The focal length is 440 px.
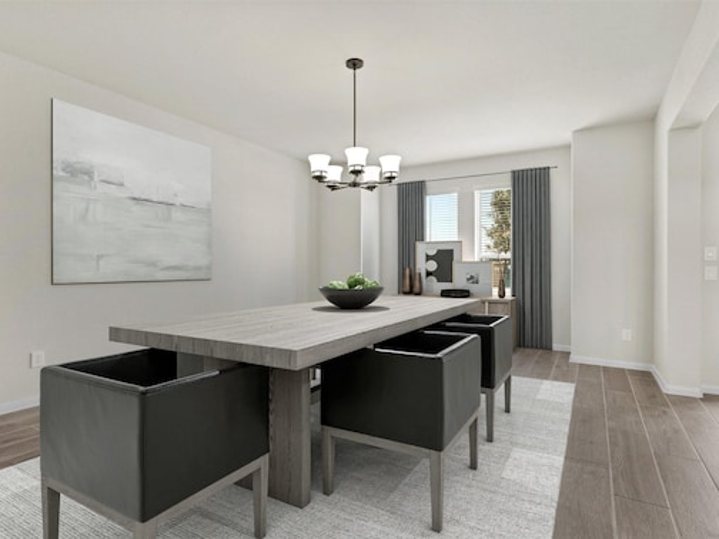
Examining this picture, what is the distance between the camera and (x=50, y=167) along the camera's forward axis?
3150 millimetres

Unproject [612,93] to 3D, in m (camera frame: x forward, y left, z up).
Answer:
(3.63, -2.08, 1.45)

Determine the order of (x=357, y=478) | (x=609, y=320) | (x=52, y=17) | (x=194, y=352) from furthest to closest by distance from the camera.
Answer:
(x=609, y=320)
(x=52, y=17)
(x=357, y=478)
(x=194, y=352)

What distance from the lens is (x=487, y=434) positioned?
99.4 inches

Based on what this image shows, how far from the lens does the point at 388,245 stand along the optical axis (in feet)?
20.7

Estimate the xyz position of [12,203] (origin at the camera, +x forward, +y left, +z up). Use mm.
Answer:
(2944, 2374, 453)

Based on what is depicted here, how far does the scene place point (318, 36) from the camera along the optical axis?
271cm

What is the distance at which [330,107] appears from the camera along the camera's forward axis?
153 inches

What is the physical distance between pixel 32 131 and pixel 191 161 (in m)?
1.36

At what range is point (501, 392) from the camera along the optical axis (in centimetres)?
352

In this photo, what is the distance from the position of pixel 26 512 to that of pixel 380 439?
4.76 ft

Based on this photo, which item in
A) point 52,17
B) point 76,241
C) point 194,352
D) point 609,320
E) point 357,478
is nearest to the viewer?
point 194,352

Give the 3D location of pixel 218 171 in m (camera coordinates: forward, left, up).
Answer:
(4.56, 1.48, 1.03)

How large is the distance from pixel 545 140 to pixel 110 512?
201 inches

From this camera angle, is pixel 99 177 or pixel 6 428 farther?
pixel 99 177

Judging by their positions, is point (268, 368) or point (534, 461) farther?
point (534, 461)

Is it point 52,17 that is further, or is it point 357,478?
point 52,17

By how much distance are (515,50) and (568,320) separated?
11.2 ft

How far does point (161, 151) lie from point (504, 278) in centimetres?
419

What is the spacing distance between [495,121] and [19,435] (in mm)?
4494

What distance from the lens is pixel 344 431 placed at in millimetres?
1850

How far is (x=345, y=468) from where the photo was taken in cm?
217

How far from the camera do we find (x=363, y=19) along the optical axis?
8.32ft
